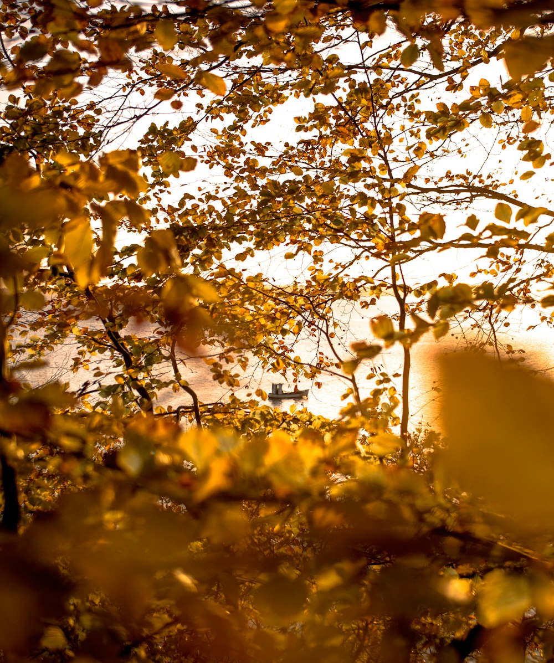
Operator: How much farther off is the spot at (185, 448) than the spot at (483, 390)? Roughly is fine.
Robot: 4 inches more distance.
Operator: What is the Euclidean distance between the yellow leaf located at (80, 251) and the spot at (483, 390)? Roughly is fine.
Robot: 17 inches or so.
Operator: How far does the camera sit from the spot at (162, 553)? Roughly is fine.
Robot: Depth: 23 inches.
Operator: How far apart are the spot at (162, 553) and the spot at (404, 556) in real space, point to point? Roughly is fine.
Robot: It comes to 10 inches.
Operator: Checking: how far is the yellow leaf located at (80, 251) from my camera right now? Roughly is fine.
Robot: It's roughly 25 inches from the lens.
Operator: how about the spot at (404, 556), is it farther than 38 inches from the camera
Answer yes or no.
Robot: no
